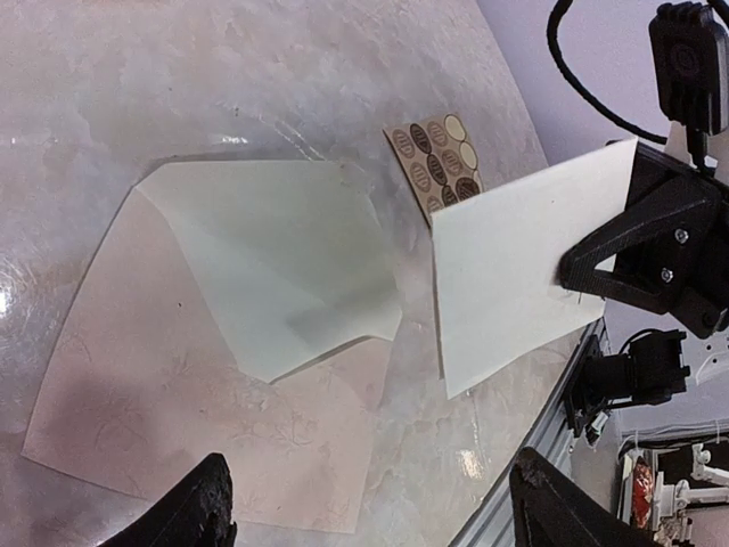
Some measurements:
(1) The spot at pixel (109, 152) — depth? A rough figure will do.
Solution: Its depth is about 0.14 meters.
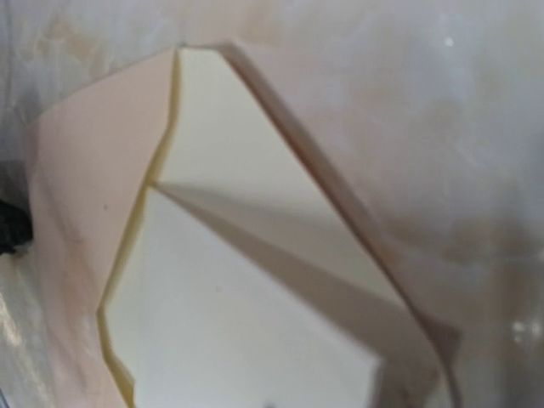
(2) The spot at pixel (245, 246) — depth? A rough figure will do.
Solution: Its depth is about 0.09 meters.
